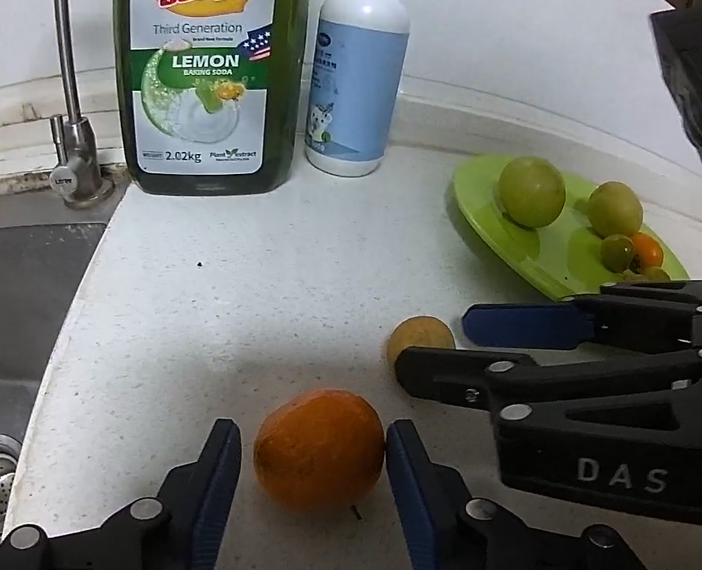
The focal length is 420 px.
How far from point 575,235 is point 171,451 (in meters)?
0.311

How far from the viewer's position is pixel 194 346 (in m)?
0.169

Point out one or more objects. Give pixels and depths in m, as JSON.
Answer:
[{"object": "orange", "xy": [320, 449], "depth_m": 0.105}, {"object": "white pump bottle", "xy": [359, 83], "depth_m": 0.252}, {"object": "large dish soap bottle", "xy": [215, 28], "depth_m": 0.183}]

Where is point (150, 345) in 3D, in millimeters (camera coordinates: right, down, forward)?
(-85, 25, 165)

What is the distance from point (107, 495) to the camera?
11.3cm

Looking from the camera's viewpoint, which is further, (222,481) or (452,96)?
(452,96)

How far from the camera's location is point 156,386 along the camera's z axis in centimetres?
15.1

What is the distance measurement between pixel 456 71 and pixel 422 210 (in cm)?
16.3

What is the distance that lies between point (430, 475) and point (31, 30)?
16.70 inches

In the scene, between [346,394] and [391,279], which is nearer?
[346,394]

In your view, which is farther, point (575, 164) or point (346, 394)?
point (575, 164)

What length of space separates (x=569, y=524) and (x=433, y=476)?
10.0 cm

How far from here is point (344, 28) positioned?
0.748 feet

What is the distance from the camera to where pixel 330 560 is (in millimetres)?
114

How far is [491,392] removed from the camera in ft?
0.350

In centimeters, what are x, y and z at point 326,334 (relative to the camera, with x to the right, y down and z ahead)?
(-1.1, 2.2, 18.8)

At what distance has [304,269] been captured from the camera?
218mm

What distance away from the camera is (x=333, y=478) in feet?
0.341
